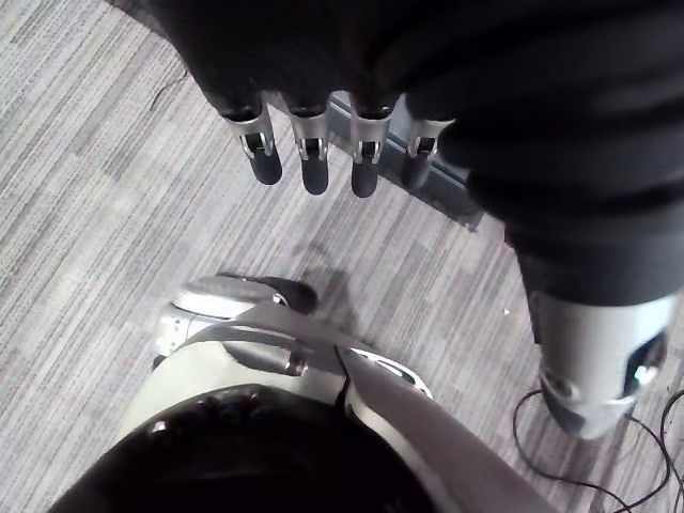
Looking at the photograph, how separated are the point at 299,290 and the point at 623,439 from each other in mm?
723

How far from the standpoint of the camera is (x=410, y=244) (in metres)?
0.621

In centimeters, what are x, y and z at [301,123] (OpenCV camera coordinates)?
(-2.0, -5.6, 12.7)

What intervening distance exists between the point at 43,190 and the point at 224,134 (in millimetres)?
300

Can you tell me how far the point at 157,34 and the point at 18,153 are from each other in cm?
30.0

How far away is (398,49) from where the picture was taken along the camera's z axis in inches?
2.39

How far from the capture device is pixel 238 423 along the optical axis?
0.132 meters

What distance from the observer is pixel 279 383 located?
0.148 metres

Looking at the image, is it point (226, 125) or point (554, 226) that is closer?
point (554, 226)

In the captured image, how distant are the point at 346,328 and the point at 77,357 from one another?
17.17 inches

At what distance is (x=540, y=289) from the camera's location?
7.9 cm

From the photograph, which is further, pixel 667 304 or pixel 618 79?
pixel 667 304

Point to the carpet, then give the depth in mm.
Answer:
[95,224], 530 mm

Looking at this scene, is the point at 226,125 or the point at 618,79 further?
the point at 226,125

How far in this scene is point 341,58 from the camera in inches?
2.82

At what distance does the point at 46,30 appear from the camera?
0.527 m

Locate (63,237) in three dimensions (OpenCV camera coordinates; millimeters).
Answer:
(-466, -47, 520)

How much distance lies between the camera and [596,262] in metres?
0.066
